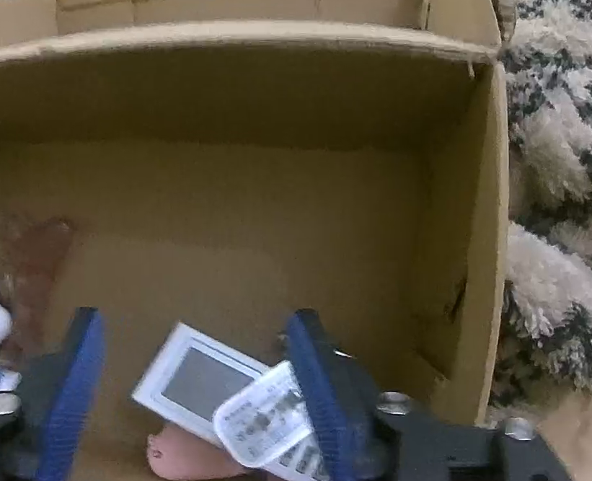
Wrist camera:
The 3D distance between point (426, 264) and point (120, 197) comes to 0.16 m.
Comparing point (0, 436) with point (320, 251), the nearer to the camera is point (0, 436).
Along the camera's viewing axis, point (120, 197) is 0.23 m out.
From the viewpoint of this photo, point (332, 267) is 0.22 m away.
Relative to the camera, point (426, 264) sits at a depth of 0.20 m.
The nearer to the camera, of point (299, 54) and point (233, 11), is point (299, 54).
